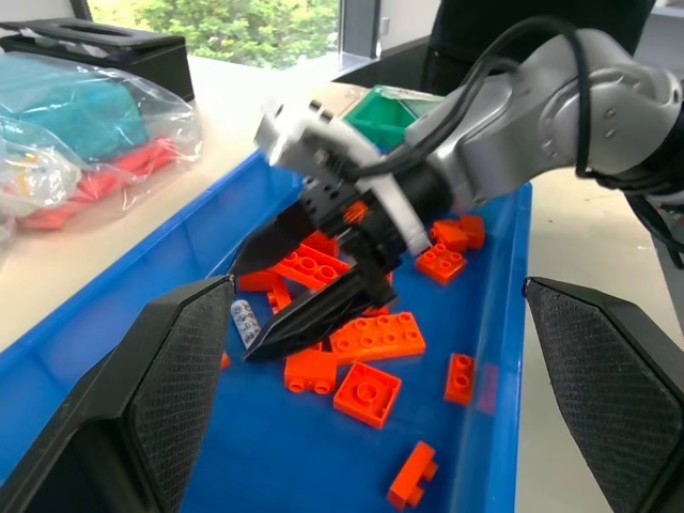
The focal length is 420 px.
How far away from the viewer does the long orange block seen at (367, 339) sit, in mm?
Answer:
255 millimeters
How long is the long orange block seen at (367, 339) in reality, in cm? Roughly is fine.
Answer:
5 centimeters
